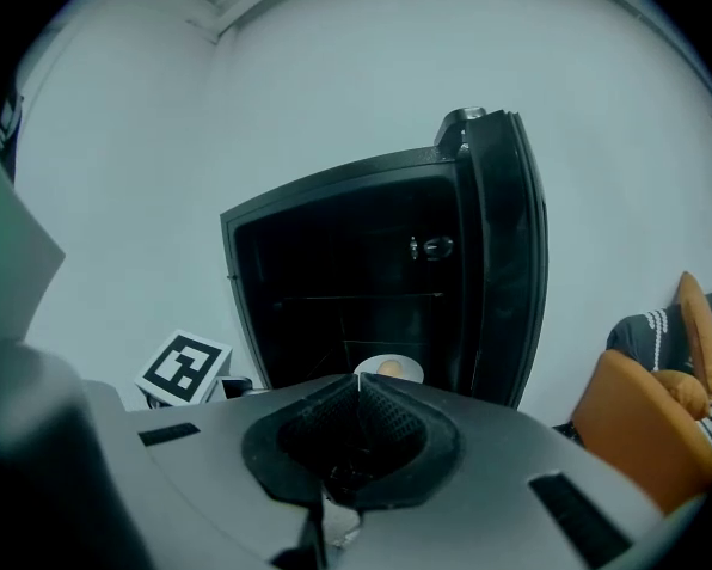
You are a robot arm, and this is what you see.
- Where along the depth axis is the point at x=471, y=139, counting from the camera (inches)?
- 4.0 inches
- Give me the range from the camera to the food at x=390, y=367. Report lengths in inches.
- 14.5 inches
- Less than 11 inches between the lens and the point at x=453, y=128? True or false?
- true
- What's the z-distance of the point at x=278, y=305 from the camera (inches)?
- 13.9 inches
- i need the depth for the point at x=492, y=366
Report lengths in inches.
- 5.3 inches
- What distance is the point at x=516, y=350 from the camera at (inches)?
- 4.7 inches
- Could you check which is nearer to the camera, the point at x=244, y=128 or the point at x=456, y=349?
- the point at x=456, y=349
